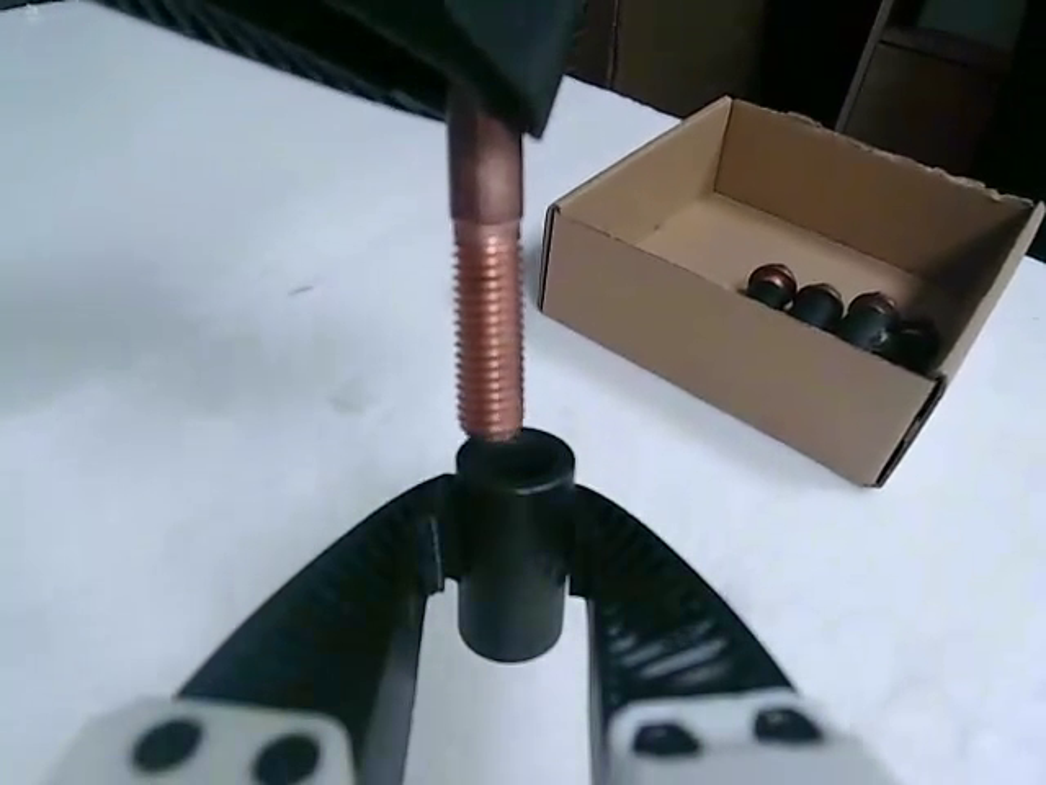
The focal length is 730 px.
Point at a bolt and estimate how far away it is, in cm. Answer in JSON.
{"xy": [489, 326], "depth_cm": 10.8}
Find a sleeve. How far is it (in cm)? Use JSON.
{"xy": [515, 524], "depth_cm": 12.3}
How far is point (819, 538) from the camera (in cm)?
24.7
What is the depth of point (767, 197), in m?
0.40
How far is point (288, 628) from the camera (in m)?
0.09
